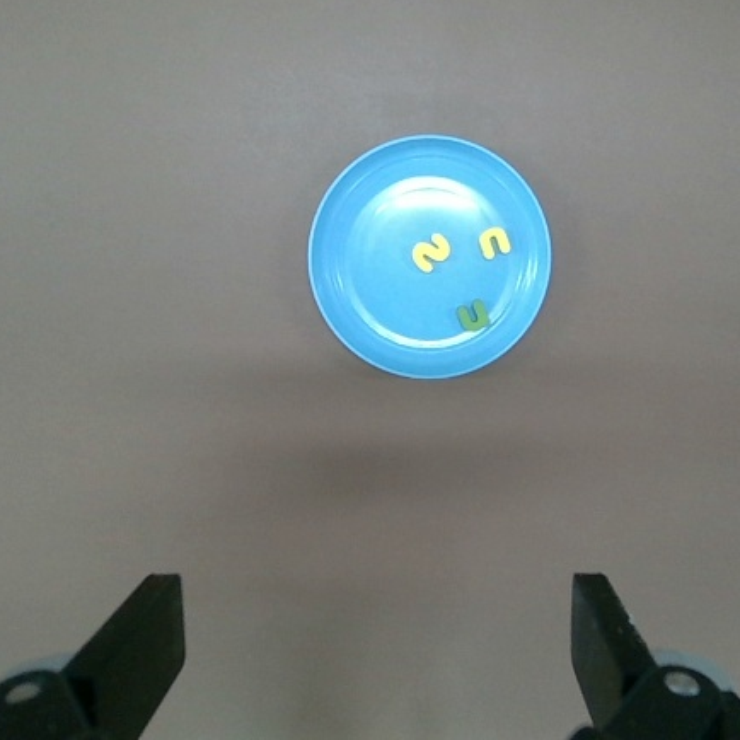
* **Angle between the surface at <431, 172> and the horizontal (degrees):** 15 degrees
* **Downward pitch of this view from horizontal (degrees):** 78 degrees
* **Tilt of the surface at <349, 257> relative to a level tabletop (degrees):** 16 degrees
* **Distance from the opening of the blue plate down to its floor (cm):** 1.7 cm
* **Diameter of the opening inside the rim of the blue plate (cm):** 18.7 cm
